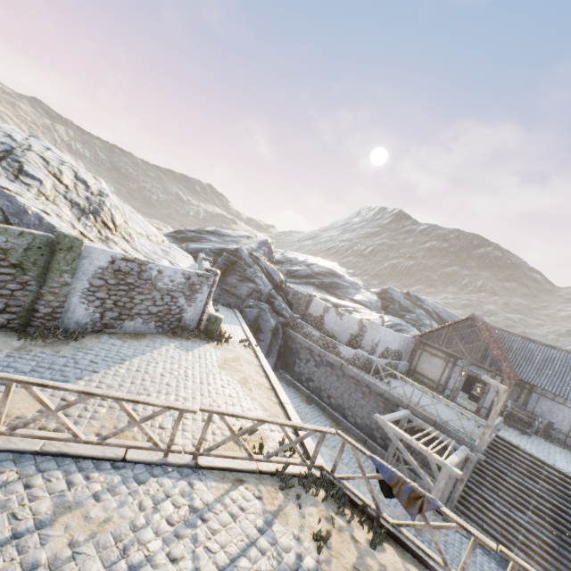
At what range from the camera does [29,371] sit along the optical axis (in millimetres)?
7020

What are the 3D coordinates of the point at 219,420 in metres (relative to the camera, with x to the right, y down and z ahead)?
(-1.84, 3.74, 7.89)

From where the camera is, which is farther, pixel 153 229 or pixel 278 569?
pixel 153 229

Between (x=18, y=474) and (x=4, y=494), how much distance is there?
382 mm

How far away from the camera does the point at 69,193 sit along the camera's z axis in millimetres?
15195

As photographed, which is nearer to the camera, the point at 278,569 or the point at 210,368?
the point at 278,569

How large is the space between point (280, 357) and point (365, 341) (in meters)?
6.62

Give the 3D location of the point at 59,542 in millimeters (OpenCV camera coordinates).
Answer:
(-3119, 3550, 3938)

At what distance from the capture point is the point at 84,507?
4492mm

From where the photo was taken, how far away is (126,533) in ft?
14.3

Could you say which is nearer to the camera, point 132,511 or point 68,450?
point 132,511

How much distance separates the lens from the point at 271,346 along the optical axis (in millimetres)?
21516

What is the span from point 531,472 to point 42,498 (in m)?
19.6

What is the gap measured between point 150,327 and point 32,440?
681 centimetres

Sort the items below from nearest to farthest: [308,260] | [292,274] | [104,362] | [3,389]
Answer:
[3,389] → [104,362] → [292,274] → [308,260]

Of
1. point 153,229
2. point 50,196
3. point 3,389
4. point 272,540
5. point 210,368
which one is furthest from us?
point 153,229

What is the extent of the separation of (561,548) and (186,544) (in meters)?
16.2

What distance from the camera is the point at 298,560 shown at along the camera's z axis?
492 centimetres

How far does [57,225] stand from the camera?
33.9 ft

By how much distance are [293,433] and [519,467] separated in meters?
13.8

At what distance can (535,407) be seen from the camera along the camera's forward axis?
802 inches

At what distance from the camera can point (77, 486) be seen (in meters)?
4.76

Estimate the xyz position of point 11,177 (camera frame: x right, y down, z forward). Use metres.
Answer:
(-11.97, -4.73, 12.46)
